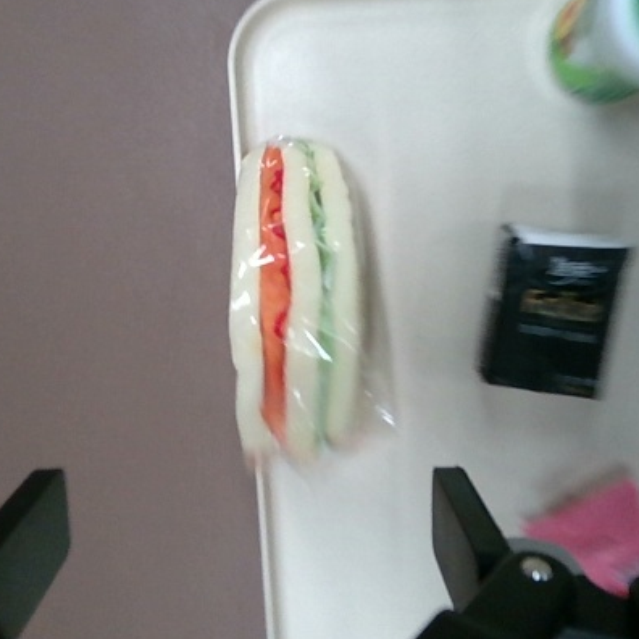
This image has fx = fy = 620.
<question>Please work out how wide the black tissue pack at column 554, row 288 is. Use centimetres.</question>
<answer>Probably around 5.1 cm.</answer>
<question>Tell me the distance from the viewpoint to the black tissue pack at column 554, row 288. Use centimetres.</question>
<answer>Around 26.8 cm.</answer>
